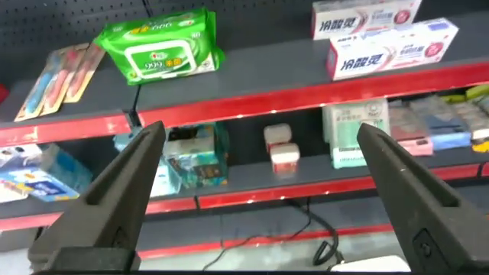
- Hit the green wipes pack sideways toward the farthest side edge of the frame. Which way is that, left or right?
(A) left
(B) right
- (B) right
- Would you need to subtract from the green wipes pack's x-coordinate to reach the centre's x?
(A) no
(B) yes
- (A) no
